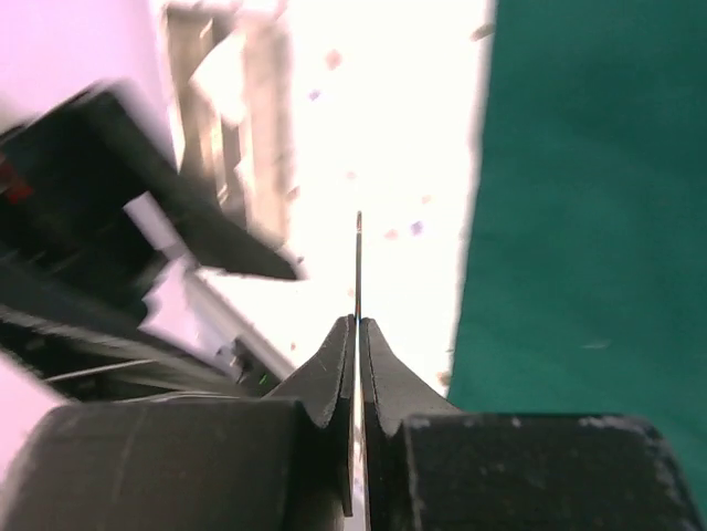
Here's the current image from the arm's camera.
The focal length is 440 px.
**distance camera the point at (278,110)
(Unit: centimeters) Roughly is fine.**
40cm

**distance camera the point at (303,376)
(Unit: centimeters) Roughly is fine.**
9cm

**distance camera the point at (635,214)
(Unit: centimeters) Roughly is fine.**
21cm

